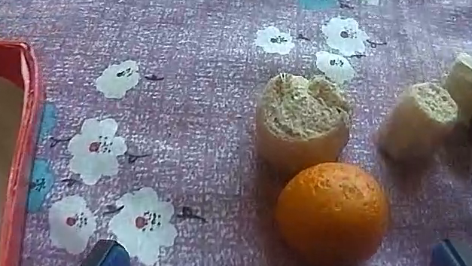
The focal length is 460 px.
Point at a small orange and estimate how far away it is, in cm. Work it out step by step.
Position in the image: (331, 212)
Edge pixels: (283, 237), (383, 192)
Size in pixels = √((383 − 283)² + (237 − 192)²) = 110 px
Physical size ≈ 3.4 cm
Distance = focal length × physical size ÷ size in pixels = 460 × 3.4 ÷ 110 = 14.2 cm
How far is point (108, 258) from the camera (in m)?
0.105
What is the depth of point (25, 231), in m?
0.138
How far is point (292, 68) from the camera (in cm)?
20.0
